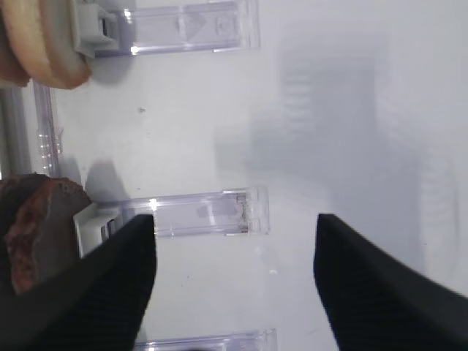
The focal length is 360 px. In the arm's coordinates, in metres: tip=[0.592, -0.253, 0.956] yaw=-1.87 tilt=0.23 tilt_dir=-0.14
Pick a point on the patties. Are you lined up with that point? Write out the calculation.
Patties: pixel (33, 234)
Going straight down, the gripper lands at: (241, 163)
Offset right in the picture ≈ -0.120 m
Offset up in the picture ≈ -0.030 m
Picture right, in the arm's axes = (cos(yaw), sin(yaw)) = (cos(-1.87), sin(-1.87)) = (-0.295, -0.956)
Picture up, in the arm's axes = (-sin(yaw), cos(yaw)) = (0.956, -0.295)
Move = offset right × picture right + offset up × picture up = -0.120 × (-0.295, -0.956) + (-0.030) × (0.956, -0.295) = (0.007, 0.124) m
Goal = tip + move = (0.592, -0.253) + (0.007, 0.124) = (0.599, -0.129) m
Length of the move = √(0.007² + 0.124²) = 0.124 m
Lined up (within 0.02 m)? 0.124 ≥ 0.02, so no
